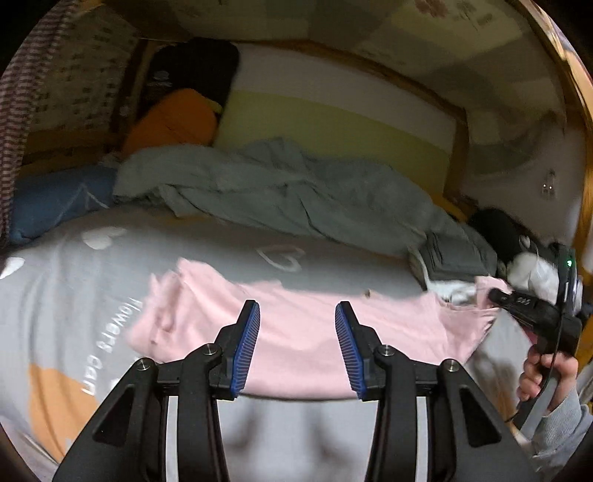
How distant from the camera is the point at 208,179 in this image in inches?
27.39

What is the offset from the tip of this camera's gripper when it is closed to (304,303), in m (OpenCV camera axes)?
(0.013, 0.046, 0.190)

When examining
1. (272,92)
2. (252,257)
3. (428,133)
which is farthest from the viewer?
(428,133)

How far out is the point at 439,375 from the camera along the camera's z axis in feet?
0.20

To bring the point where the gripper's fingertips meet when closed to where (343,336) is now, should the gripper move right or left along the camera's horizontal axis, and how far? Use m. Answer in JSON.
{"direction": "right", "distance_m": 0.022}

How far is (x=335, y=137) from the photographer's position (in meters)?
1.10

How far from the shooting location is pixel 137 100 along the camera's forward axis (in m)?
0.82

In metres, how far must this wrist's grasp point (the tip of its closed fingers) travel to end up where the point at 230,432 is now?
0.13

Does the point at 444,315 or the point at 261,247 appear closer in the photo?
the point at 444,315

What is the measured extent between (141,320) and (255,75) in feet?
4.02

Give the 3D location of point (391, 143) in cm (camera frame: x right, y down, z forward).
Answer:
(55.5, -60.3, 114.1)

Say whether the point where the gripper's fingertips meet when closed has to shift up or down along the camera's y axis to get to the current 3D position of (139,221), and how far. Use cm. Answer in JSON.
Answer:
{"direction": "up", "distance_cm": 10.2}

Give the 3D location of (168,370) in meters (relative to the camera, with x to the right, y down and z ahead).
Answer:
(-0.048, 0.046, 0.067)

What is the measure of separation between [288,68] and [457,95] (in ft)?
3.14

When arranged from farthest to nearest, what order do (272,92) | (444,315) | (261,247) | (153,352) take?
(272,92) → (261,247) → (444,315) → (153,352)

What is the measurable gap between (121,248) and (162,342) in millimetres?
298

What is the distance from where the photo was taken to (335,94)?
39.86 inches

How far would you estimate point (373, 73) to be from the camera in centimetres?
95.0

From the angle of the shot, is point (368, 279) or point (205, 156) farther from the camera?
point (205, 156)

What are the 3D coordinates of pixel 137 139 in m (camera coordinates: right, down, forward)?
(-0.693, -0.474, 0.739)

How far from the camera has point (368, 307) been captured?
1.182 feet

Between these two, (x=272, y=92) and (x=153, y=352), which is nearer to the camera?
(x=153, y=352)

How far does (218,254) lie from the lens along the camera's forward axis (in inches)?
17.57

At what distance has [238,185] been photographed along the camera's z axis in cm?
71.5

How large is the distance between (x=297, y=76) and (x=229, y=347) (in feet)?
4.20

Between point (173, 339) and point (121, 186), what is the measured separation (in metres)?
0.63

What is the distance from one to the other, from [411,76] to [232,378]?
4.620 feet
